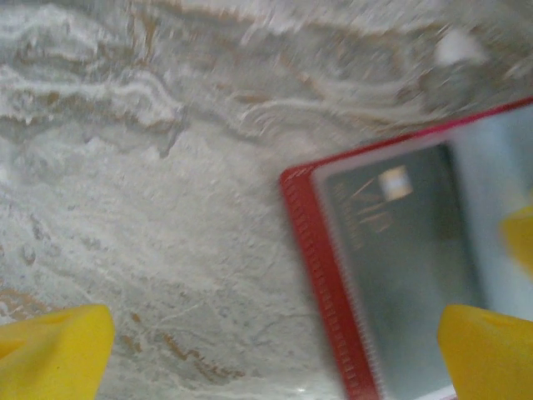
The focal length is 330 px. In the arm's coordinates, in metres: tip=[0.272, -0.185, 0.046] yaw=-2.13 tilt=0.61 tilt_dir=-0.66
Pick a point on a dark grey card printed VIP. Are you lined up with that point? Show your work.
Dark grey card printed VIP: pixel (393, 208)
Spot straight below the gripper: (269, 305)
Offset right in the picture ~ 0.050 m
Offset up in the picture ~ 0.037 m
Picture right, in the arm's axes = (cos(yaw), sin(yaw)) = (cos(-2.13), sin(-2.13)) = (-0.531, -0.848)
Picture up, in the arm's axes = (-sin(yaw), cos(yaw)) = (0.848, -0.531)
Move = offset right * picture right + offset up * picture up = 0.050 * (-0.531, -0.848) + 0.037 * (0.848, -0.531) = (0.005, -0.062) m
Goal = tip + move = (0.272, -0.185) + (0.005, -0.062) = (0.277, -0.247) m
Length of the move = sqrt(0.005**2 + (-0.062)**2) = 0.062 m
Lined up (within 0.02 m)? 0.062 >= 0.02, so no
